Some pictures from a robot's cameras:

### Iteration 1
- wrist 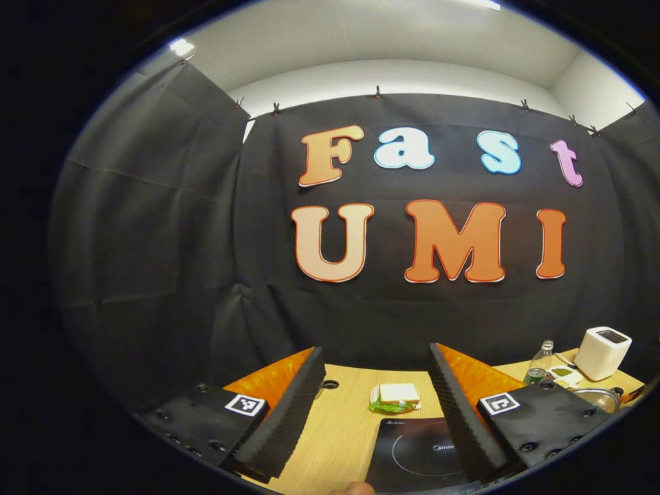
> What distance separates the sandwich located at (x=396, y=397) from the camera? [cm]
43.1 cm.
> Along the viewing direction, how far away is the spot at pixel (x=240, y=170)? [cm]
About 94.8 cm.
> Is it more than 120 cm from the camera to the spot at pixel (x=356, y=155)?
No.
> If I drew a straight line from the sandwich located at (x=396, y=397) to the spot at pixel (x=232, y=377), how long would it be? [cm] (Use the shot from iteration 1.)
roughly 59.4 cm

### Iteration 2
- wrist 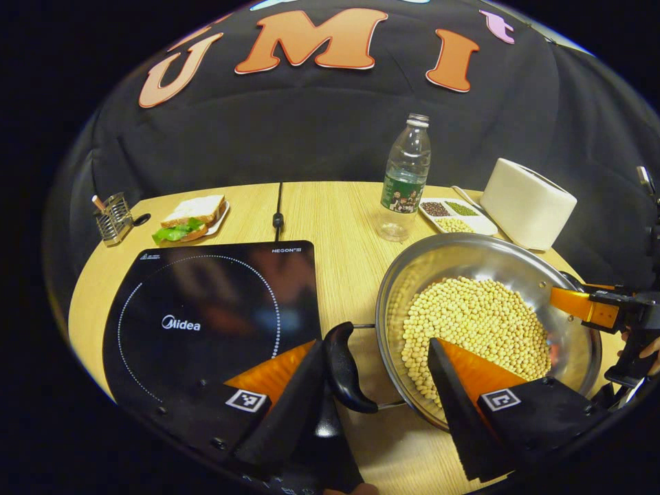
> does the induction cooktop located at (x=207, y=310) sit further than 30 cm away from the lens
No.
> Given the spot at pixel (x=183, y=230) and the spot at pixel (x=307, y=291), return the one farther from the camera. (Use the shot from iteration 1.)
I think the spot at pixel (x=307, y=291).
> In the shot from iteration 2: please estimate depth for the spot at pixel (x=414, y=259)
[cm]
Around 20.2 cm.
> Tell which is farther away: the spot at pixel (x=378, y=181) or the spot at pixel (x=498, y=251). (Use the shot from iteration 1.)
The more distant is the spot at pixel (x=378, y=181).
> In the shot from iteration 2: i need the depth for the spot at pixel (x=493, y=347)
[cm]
About 16.5 cm.
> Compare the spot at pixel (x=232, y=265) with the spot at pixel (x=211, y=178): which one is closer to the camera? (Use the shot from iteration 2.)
That would be the spot at pixel (x=232, y=265).
